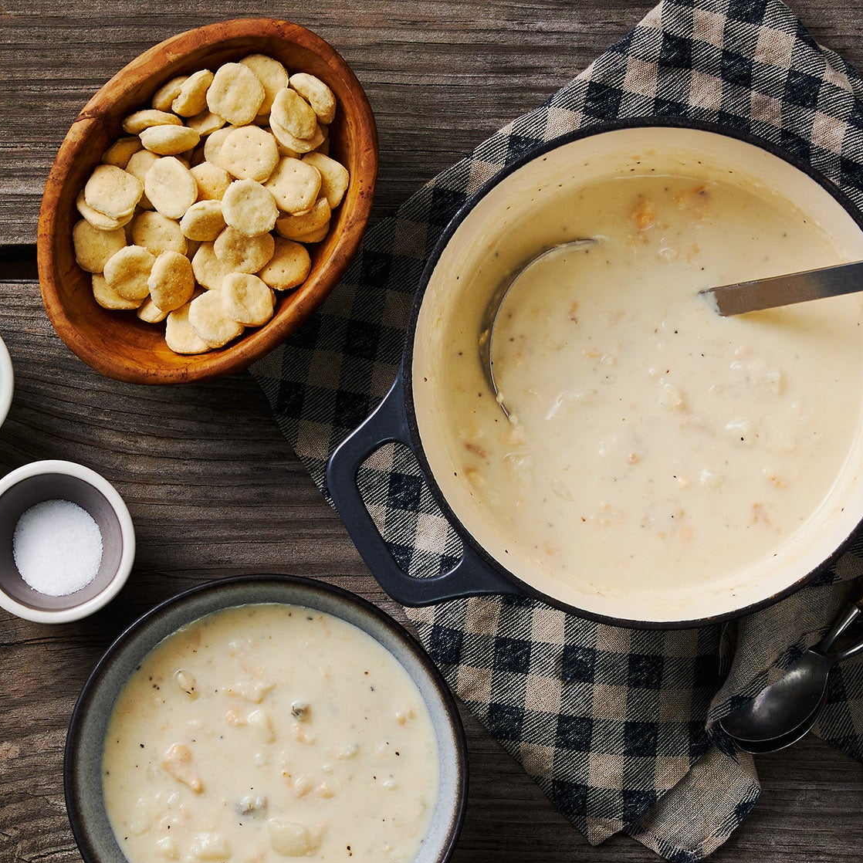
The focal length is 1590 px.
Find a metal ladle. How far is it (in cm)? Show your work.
Location: (500, 302)
Endpoints: (482, 367), (558, 242)
Size in the image = √((558 - 482)² + (367 - 242)²) = 146 px
Physical size ≈ 6.1 cm
Depth = focal length · physical size / size in the image = 1590 · 6.1 / 146 = 66.4 cm
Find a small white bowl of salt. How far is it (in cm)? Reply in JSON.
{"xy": [52, 542], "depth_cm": 68.9}
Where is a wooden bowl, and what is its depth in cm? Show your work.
Location: (102, 126)
Endpoints: (81, 356), (320, 39)
Size in the image = √((320 - 81)² + (356 - 39)²) = 397 px
Physical size ≈ 16.4 cm
Depth = focal length · physical size / size in the image = 1590 · 16.4 / 397 = 65.7 cm
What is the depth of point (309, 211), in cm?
66.3
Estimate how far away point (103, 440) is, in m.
0.711
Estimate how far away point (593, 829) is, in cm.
70.2
